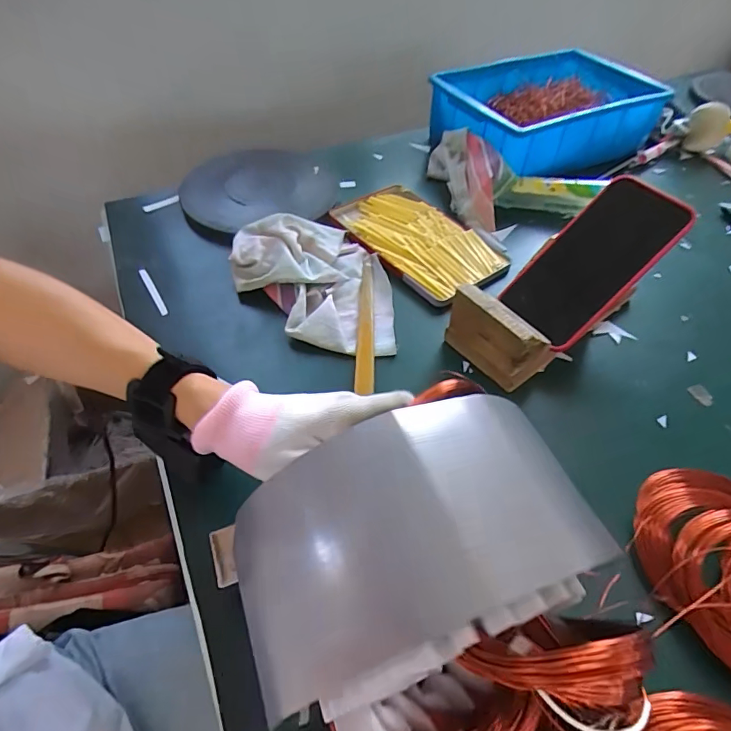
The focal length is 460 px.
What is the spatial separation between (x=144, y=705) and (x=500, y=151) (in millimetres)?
704

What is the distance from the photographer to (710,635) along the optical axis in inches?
11.35

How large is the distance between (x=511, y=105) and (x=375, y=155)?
207 millimetres

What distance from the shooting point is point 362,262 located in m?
0.509

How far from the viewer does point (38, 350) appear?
0.308 meters

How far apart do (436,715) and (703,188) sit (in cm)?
72.6

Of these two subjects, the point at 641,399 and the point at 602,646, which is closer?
the point at 602,646

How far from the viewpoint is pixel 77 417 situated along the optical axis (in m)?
0.947

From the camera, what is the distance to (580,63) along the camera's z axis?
72.3 cm

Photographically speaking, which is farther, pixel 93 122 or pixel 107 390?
pixel 93 122

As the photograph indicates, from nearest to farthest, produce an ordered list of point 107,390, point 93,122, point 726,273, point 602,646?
point 602,646, point 107,390, point 726,273, point 93,122

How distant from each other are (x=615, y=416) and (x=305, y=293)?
30.3cm

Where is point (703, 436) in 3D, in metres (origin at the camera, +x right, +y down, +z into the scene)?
(0.282, 0.059, 0.387)

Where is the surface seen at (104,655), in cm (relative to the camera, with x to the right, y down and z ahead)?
(-24.7, 27.4, 44.0)

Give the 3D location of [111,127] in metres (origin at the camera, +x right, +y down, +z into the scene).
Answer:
(-0.552, -0.516, 1.008)

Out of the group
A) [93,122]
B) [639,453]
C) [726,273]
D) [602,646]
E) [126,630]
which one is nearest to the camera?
[602,646]

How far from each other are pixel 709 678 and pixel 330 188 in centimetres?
60.6

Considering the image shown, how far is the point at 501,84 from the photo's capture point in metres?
0.707

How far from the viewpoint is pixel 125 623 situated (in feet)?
1.523

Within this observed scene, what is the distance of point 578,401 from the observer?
1.338 feet

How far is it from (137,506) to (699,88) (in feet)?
4.025

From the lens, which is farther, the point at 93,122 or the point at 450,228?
the point at 93,122

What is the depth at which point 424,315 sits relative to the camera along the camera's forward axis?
49.5cm
